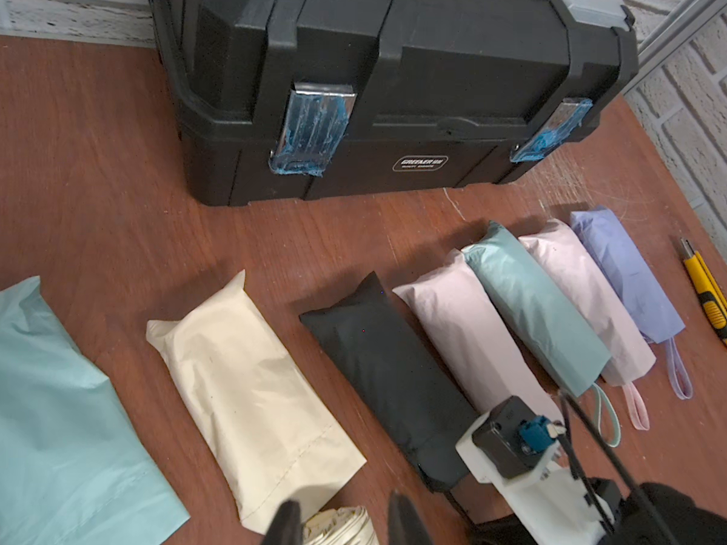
Lateral offset, tool tip to the mint fabric sleeve at (76, 504), in mm?
left 152mm
I want to know how far the mint fabric sleeve at (76, 504) is from the camera. (in mm)
227mm
